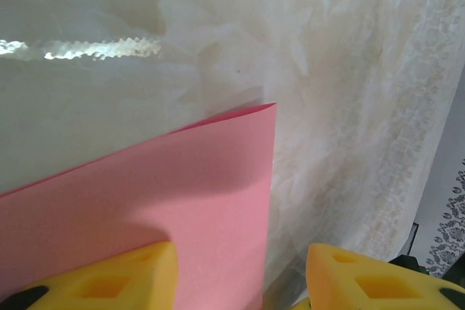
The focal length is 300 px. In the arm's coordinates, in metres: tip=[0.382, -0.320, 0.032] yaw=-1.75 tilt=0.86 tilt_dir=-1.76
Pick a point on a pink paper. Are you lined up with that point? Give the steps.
Pink paper: at (191, 186)
Where the gripper would land if lowered straight down: (204, 231)
Gap right in the picture: about -0.004 m
Gap up in the picture: about 0.020 m
Picture right, in the arm's axes = (cos(yaw), sin(yaw)) = (cos(-1.75), sin(-1.75)) = (-0.178, -0.984)
Picture up, in the arm's axes = (-sin(yaw), cos(yaw)) = (0.984, -0.178)
Move = gap right * picture right + gap up * picture up = -0.004 * (-0.178, -0.984) + 0.020 * (0.984, -0.178) = (0.020, 0.000) m
Target = tip + move = (0.382, -0.320) + (0.020, 0.000) = (0.402, -0.320) m
Length of the move = sqrt(0.020^2 + 0.000^2) = 0.02000 m
Lined up (within 0.02 m)? 0.02000 >= 0.02, so no
